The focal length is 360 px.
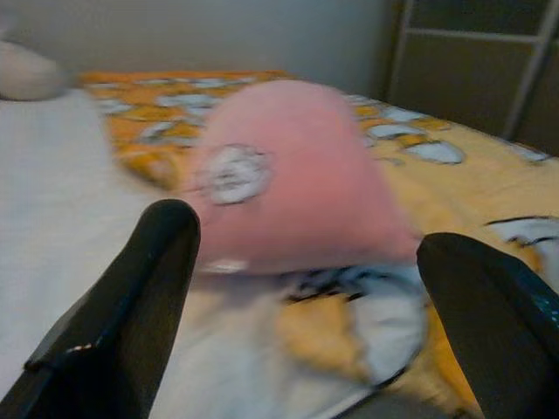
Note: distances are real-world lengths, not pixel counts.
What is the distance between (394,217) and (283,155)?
0.13 metres

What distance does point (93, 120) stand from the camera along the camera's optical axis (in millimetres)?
838

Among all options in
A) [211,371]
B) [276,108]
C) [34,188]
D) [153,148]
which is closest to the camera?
[211,371]

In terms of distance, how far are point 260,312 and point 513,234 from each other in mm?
384

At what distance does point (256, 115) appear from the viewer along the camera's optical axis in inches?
16.30

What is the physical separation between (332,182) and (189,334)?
0.645ft

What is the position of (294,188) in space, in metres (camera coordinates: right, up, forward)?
(0.011, 0.020, 0.342)

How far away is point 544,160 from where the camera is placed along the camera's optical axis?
755 mm

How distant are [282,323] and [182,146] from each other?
1.485ft

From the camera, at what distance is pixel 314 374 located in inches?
12.67

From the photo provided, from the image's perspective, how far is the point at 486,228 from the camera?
0.50 m

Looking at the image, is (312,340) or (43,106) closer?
(312,340)

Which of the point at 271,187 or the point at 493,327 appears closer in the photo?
the point at 493,327

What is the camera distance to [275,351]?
33.2 centimetres

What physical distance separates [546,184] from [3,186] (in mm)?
919

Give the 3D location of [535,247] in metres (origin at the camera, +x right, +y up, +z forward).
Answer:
(0.346, -0.053, 0.488)

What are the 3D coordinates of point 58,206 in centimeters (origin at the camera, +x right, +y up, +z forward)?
(-31.9, 0.3, 50.2)

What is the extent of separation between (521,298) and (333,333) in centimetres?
28.7

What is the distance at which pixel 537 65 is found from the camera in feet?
4.09

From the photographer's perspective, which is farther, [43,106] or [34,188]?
[43,106]

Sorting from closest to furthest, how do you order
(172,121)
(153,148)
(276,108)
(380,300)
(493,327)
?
(493,327), (380,300), (276,108), (153,148), (172,121)

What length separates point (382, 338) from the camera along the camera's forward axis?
0.34 m

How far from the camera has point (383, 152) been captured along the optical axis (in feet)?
2.38
